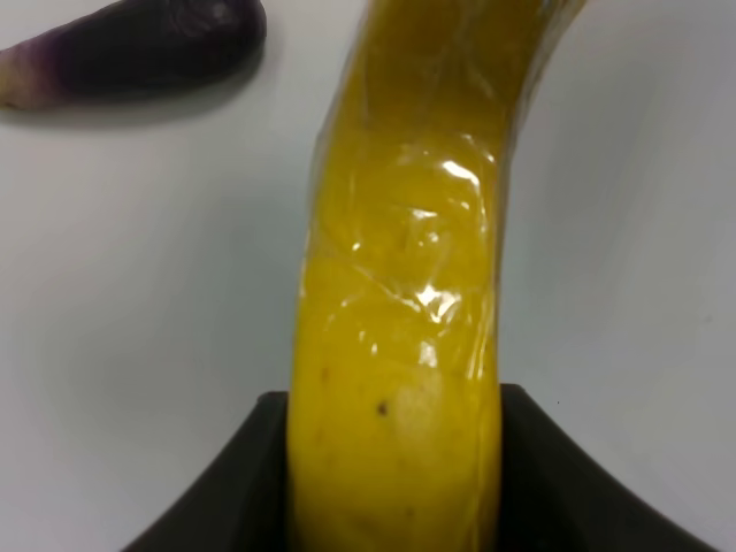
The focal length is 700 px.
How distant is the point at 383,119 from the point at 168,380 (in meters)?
0.27

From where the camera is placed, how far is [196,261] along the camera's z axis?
0.34 metres

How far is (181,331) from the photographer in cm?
34.5

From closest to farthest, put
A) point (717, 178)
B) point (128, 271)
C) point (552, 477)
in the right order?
point (552, 477)
point (717, 178)
point (128, 271)

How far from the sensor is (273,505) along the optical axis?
0.09 metres

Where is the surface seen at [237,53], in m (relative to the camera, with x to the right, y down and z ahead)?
(-0.057, -0.095, 0.301)

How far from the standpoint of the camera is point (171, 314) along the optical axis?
346 millimetres

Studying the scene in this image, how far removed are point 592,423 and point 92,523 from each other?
0.828ft

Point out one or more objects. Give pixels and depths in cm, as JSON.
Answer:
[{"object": "eggplant", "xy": [139, 47], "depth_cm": 29.3}]

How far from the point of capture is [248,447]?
9.6cm

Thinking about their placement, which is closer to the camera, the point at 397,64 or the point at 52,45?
the point at 397,64

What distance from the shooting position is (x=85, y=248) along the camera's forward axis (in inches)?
13.85

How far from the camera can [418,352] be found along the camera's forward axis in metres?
0.10

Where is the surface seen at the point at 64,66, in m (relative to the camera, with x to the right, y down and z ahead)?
(-0.133, -0.092, 0.308)

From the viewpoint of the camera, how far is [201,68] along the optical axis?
29.9 cm

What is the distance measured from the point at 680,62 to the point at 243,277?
214 millimetres

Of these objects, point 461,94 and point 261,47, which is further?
point 261,47

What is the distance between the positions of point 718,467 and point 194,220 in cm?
26.1
